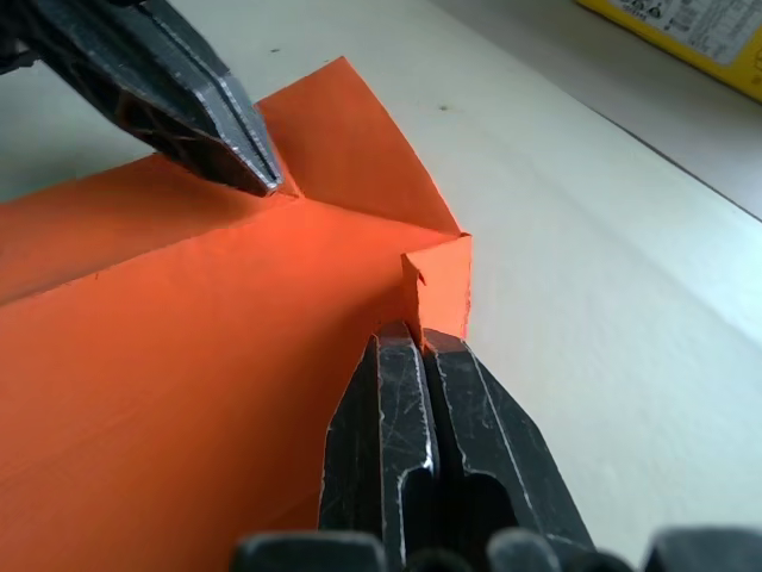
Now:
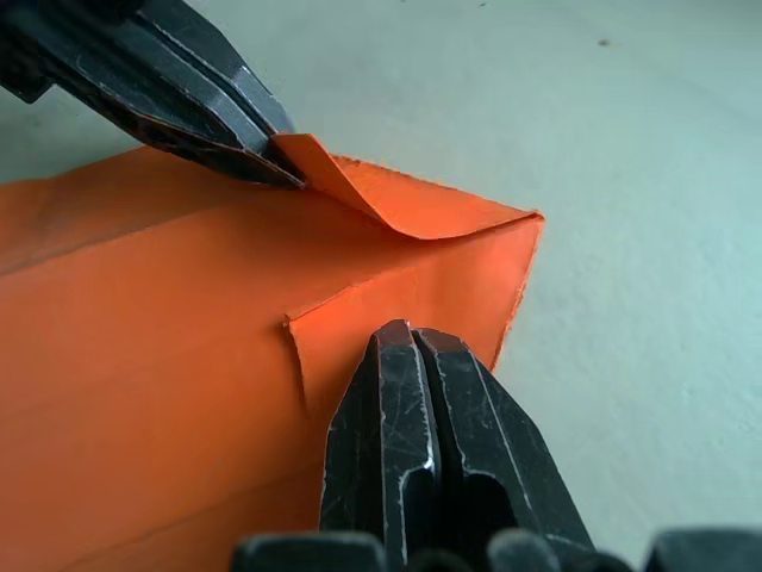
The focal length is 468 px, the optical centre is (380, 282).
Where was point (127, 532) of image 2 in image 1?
out of view
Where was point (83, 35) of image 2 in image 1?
moved
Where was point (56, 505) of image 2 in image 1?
out of view
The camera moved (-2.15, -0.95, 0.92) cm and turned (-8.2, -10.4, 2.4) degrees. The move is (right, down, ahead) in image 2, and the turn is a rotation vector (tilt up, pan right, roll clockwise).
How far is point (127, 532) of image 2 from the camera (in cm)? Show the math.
Same point in image 1: out of view, so can't triangulate
Depth by eye ≈ 8.5 cm
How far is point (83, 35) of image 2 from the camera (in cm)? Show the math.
Same point in image 1: it moved, so can't triangulate
Depth by eye ≈ 10.1 cm
